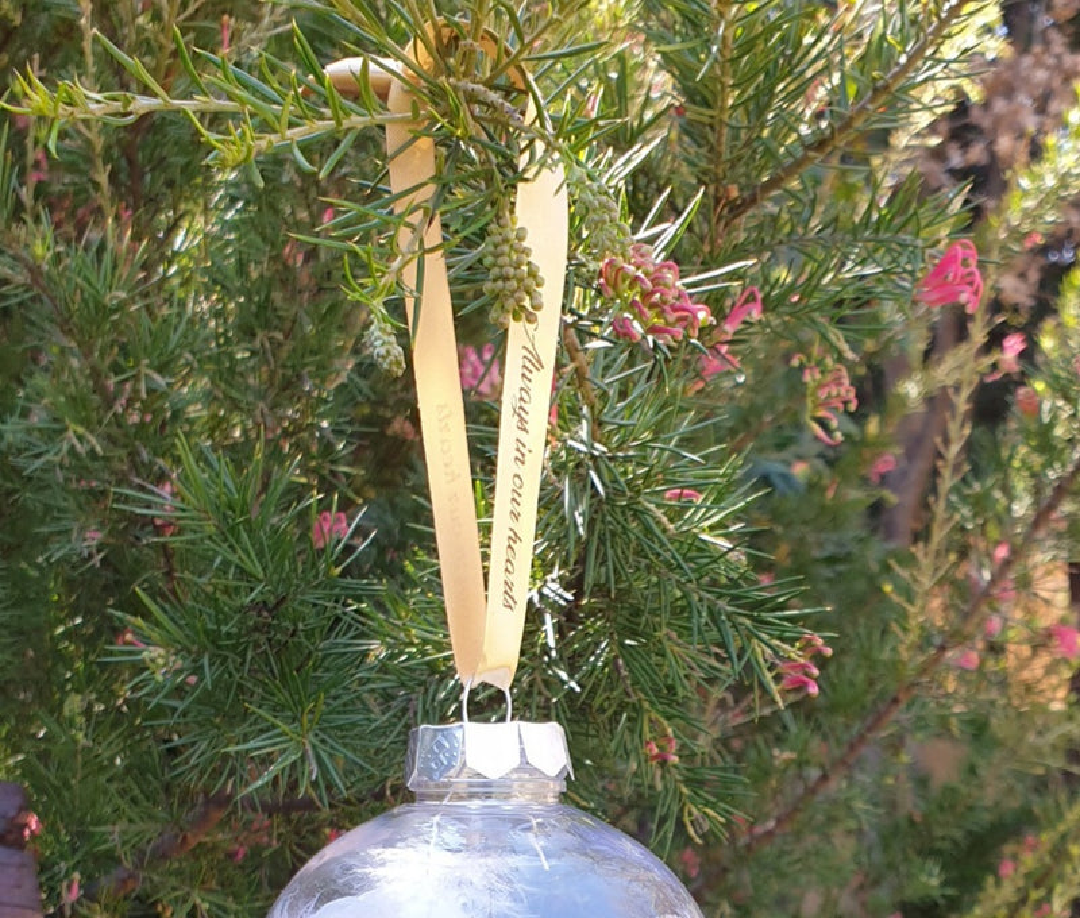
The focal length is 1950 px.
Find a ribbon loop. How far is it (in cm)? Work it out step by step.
Location: (439, 373)
Edges: (444, 27), (504, 691)
Size in the image = √((504 − 444)² + (691 − 27)²) = 667 px
Real size ≈ 12.6 cm
Depth = focal length × real size ÷ size in the image = 1950 × 12.6 ÷ 667 = 36.8 cm
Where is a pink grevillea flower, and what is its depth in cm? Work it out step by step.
Location: (651, 297)
Edges: (605, 259), (697, 335)
Size in the image = √((697 − 605)² + (335 − 259)²) = 119 px
Real size ≈ 2.5 cm
Depth = focal length × real size ÷ size in the image = 1950 × 2.5 ÷ 119 = 41.0 cm
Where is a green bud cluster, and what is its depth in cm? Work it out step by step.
Location: (510, 273)
Edges: (502, 212), (517, 320)
Size in the image = √((517 − 502)² + (320 − 212)²) = 109 px
Real size ≈ 1.9 cm
Depth = focal length × real size ÷ size in the image = 1950 × 1.9 ÷ 109 = 34.0 cm
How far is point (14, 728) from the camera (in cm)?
52.3
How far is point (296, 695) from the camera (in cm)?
45.2
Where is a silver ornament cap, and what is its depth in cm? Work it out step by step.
Location: (485, 753)
Edges: (405, 759), (567, 749)
Size in the image = √((567 − 405)² + (759 − 749)²) = 162 px
Real size ≈ 2.9 cm
Depth = focal length × real size ÷ size in the image = 1950 × 2.9 ÷ 162 = 34.9 cm
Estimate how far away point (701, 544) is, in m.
0.451
